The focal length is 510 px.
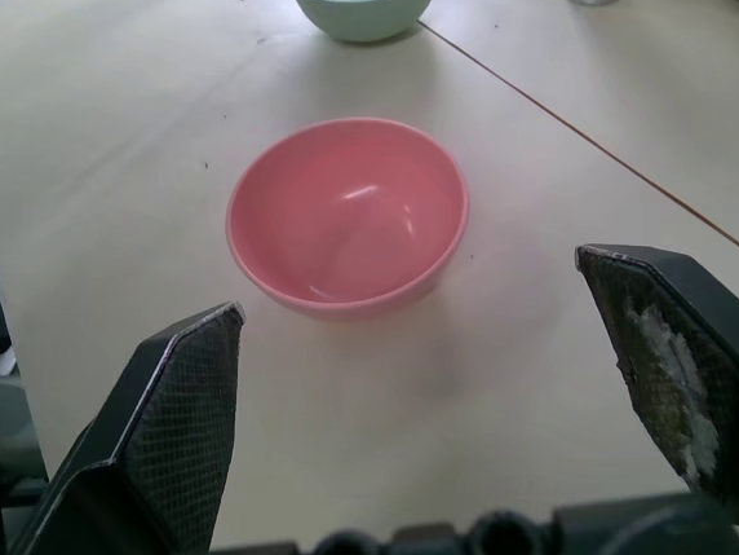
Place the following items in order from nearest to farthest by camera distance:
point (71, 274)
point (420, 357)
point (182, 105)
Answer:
point (420, 357) → point (71, 274) → point (182, 105)

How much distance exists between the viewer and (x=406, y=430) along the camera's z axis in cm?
24.7

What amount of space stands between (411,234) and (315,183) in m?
0.068

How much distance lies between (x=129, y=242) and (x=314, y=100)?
17.8 centimetres

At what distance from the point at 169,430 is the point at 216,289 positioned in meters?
0.259

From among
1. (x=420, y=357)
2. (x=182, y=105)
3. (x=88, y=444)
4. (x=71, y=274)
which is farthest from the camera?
(x=182, y=105)

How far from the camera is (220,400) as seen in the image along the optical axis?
87mm

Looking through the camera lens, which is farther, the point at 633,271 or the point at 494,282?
the point at 494,282

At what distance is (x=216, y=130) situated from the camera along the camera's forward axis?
15.75 inches

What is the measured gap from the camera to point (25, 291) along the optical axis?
1.089 ft

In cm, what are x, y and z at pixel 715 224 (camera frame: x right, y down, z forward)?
(21.5, -3.3, 31.4)

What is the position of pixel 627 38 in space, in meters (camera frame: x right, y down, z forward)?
(0.217, -0.202, 0.421)

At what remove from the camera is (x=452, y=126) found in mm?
371

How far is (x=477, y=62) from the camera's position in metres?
0.412

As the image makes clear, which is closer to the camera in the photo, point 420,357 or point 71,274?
point 420,357

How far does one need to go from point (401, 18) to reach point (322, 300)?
25.6cm

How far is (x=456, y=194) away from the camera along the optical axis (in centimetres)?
27.3

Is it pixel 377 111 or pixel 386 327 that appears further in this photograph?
pixel 377 111

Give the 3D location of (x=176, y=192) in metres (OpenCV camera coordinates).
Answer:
(-0.140, -0.062, 0.366)

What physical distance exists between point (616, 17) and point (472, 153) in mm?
216

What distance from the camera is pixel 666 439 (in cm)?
7.6

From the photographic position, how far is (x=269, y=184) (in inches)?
12.11
